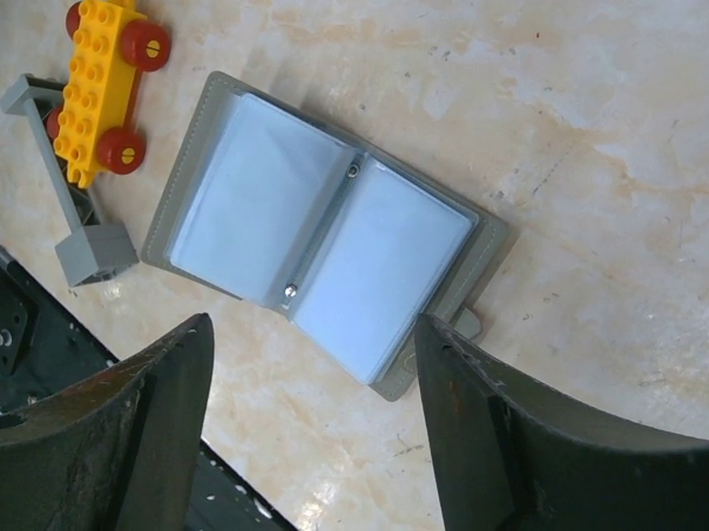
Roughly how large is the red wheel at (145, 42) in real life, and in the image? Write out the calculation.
Real span ≈ 2.7 cm
Opposite edges: (134, 66), (155, 23)
Apparent span = √((155 − 134)² + (66 − 23)²) = 48 px
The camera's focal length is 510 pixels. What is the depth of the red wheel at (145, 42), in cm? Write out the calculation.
Distance from the camera = focal length × real span / apparent span = 510 × 2.7 / 48 = 28.7 cm
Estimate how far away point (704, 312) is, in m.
0.194
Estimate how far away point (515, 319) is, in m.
0.227
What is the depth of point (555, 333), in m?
0.220
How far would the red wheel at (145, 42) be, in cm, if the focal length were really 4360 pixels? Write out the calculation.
Distance from the camera = focal length × real span / apparent span = 4360 × 2.7 / 48 = 245.2 cm
